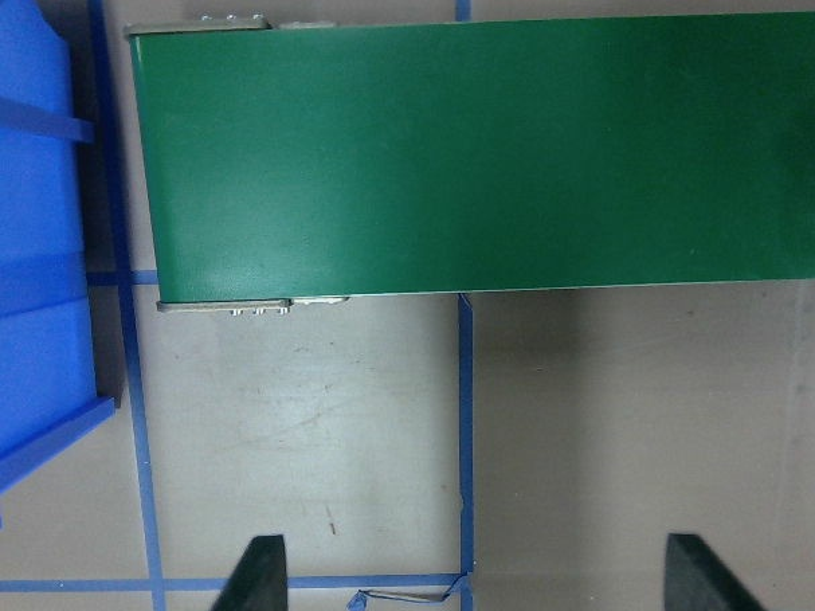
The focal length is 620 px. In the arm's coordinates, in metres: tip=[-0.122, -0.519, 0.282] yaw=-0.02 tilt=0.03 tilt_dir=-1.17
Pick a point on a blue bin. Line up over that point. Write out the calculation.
Blue bin: at (51, 407)
Going straight down, the gripper lands at: (449, 347)
Error right in the image ~ -0.252 m
Error up in the image ~ -0.023 m
Image right, in the arm's axes = (cos(yaw), sin(yaw)) = (cos(-0.02), sin(-0.02)) = (1.000, -0.020)
Image up, in the arm's axes = (-sin(yaw), cos(yaw)) = (0.020, 1.000)
Move = error right * image right + error up * image up = -0.252 * (1.000, -0.020) + (-0.023) * (0.020, 1.000) = (-0.252, -0.018) m
New position = tip + move = (-0.122, -0.519) + (-0.252, -0.018) = (-0.374, -0.537) m
Length of the move = sqrt((-0.252)**2 + (-0.018)**2) = 0.253 m
Lined up already (within 0.02 m)? 0.253 >= 0.02, so no
